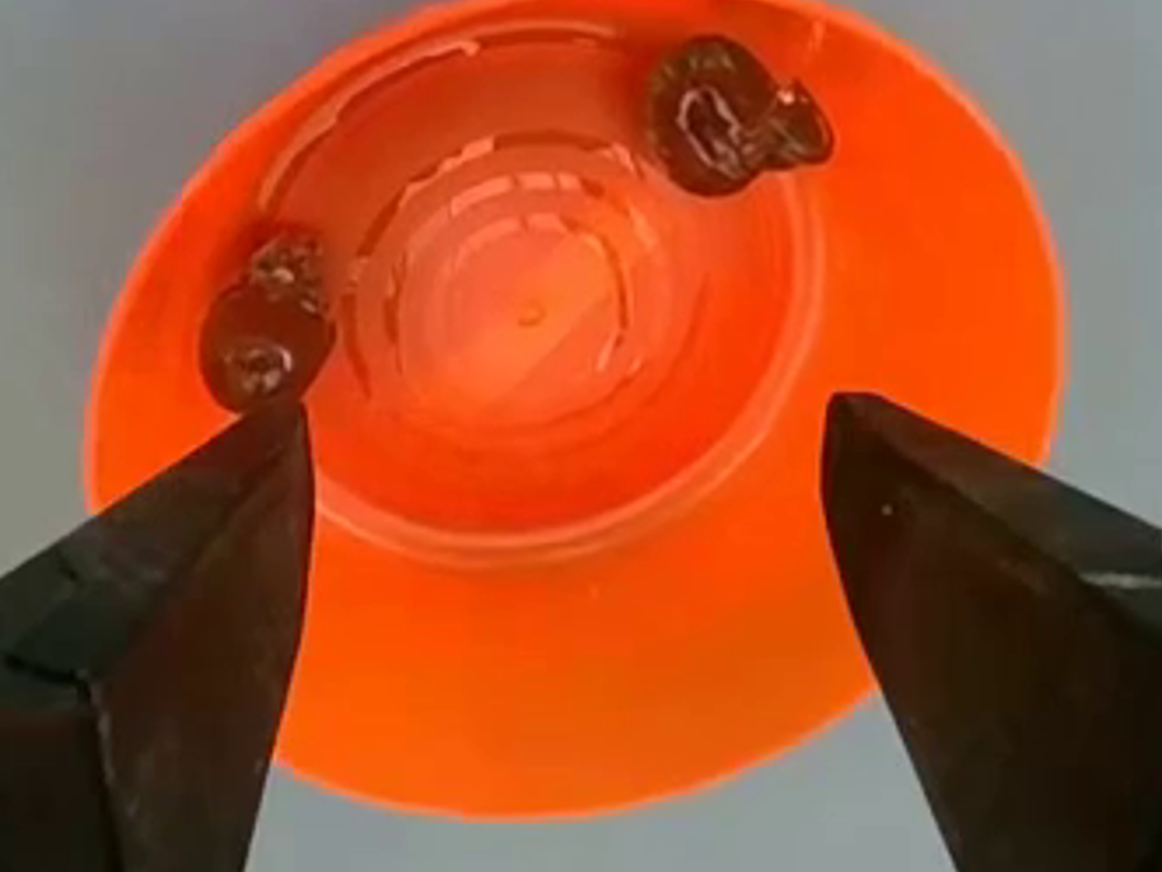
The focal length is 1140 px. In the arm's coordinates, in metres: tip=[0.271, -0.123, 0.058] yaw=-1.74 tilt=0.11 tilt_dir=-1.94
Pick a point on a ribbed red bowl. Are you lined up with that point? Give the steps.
Ribbed red bowl: pixel (775, 509)
Going straight down, the gripper lands at: (484, 241)
Gap right in the image ≈ 0.046 m
Gap up in the image ≈ -0.044 m
Image right, in the arm's axes = (cos(yaw), sin(yaw)) = (cos(-1.74), sin(-1.74)) = (-0.168, -0.986)
Image up, in the arm's axes = (-sin(yaw), cos(yaw)) = (0.986, -0.168)
Move = gap right · image right + gap up · image up = 0.046 · (-0.168, -0.986) + (-0.044) · (0.986, -0.168) = (-0.051, -0.038) m
Target = tip + move = (0.271, -0.123) + (-0.051, -0.038) = (0.220, -0.161) m
Length of the move = √((-0.051)² + (-0.038)²) = 0.064 m
Lined up (within 0.02 m)? 0.064 ≥ 0.02, so no
